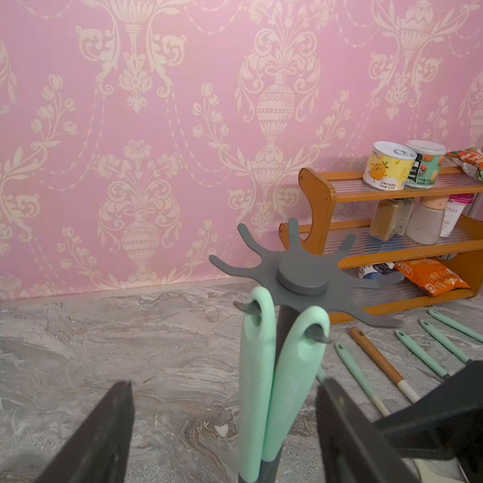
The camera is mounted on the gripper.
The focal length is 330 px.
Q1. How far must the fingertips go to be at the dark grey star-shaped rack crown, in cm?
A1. 8.4 centimeters

